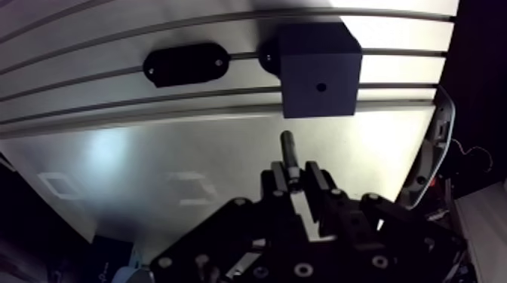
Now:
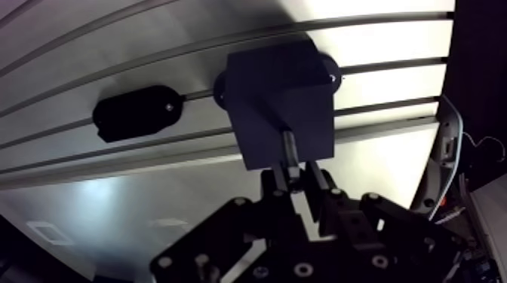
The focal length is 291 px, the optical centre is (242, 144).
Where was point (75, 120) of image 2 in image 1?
[125, 67]
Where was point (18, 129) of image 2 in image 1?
[58, 73]
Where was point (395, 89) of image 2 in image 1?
[402, 73]
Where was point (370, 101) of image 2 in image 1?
[381, 79]
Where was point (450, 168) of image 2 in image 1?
[442, 149]
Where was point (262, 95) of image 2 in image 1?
[310, 55]
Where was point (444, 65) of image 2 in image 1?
[443, 59]
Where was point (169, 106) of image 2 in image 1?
[218, 62]
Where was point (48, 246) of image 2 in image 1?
[54, 201]
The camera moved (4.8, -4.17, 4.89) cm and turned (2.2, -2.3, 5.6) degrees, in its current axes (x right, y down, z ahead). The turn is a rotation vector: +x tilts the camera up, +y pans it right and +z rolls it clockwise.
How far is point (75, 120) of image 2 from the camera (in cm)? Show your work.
In image 1: (125, 67)
Lens distortion: too large to triangulate
Estimated depth ≈ 29.7 cm
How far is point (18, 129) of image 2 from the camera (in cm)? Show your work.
In image 1: (58, 73)
Lens distortion: too large to triangulate
Estimated depth ≈ 30.4 cm
